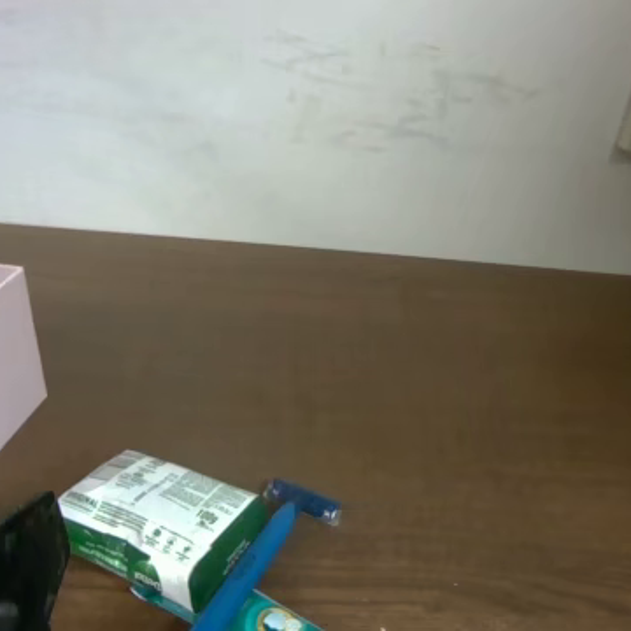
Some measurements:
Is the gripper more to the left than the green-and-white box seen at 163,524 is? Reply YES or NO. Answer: NO
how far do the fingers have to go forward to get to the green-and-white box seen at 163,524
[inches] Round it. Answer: Estimated 5 inches.
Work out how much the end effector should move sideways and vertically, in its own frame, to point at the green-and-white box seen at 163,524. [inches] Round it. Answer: It's 3 inches left and 5 inches down in the gripper's frame.
